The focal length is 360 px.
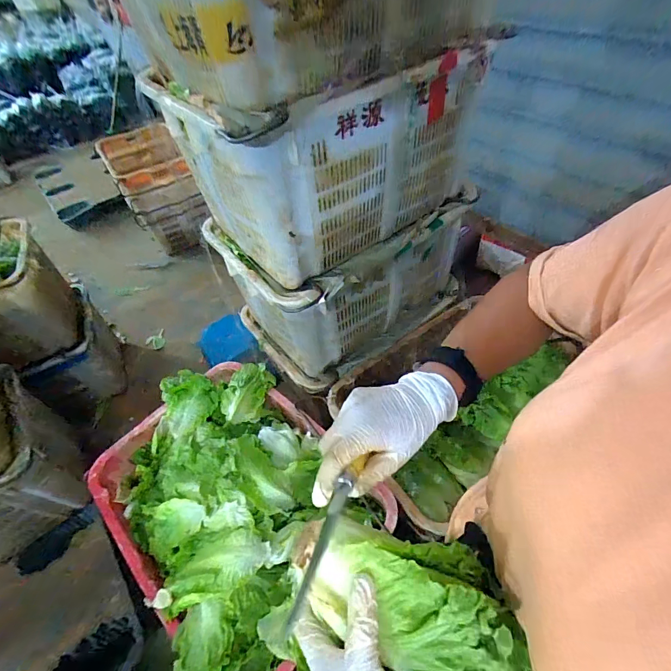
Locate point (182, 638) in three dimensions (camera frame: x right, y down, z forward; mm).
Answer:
(-284, 564, 659)

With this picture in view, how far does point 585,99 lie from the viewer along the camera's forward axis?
36.45 inches

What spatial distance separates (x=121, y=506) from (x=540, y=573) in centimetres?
95.0

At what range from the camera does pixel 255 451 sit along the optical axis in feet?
2.636

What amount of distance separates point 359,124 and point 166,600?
955mm

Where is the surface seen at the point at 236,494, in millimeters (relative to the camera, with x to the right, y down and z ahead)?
(-206, 331, 743)

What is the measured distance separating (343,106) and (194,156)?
0.325 metres

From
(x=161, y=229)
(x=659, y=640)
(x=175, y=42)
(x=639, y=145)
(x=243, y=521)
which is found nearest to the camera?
(x=659, y=640)

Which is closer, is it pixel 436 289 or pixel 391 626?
pixel 391 626

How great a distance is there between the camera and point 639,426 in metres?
0.196

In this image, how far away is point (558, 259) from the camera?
353 mm

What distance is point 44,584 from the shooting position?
3.834 feet

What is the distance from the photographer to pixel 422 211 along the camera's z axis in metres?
0.892

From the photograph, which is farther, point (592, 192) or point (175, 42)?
point (592, 192)

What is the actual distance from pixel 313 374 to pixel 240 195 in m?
0.541

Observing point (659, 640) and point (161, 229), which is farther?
point (161, 229)

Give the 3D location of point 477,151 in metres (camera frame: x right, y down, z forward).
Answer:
(0.387, -0.499, 0.974)

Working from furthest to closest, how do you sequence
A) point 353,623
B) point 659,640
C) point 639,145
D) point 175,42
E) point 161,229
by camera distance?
point 161,229 → point 639,145 → point 175,42 → point 353,623 → point 659,640

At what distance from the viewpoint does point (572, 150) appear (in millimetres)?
1076

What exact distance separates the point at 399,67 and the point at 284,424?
825 mm

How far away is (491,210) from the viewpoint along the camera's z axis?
1194 millimetres

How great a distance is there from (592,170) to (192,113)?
1199 mm

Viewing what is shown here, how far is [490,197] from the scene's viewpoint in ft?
3.759
